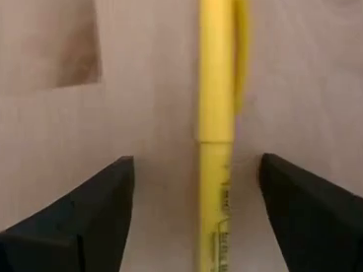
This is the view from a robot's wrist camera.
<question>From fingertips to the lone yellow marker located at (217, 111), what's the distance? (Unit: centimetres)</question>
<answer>2.2</answer>
